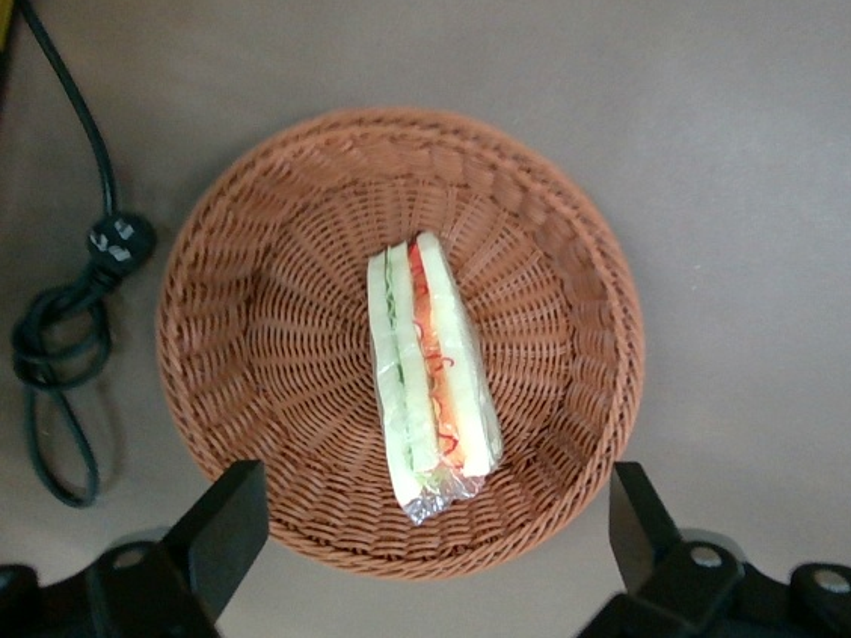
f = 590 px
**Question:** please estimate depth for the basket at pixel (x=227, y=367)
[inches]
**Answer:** 15.1in

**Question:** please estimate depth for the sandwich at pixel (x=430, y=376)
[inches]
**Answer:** 12.0in

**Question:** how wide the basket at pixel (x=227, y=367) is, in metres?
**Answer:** 0.289m

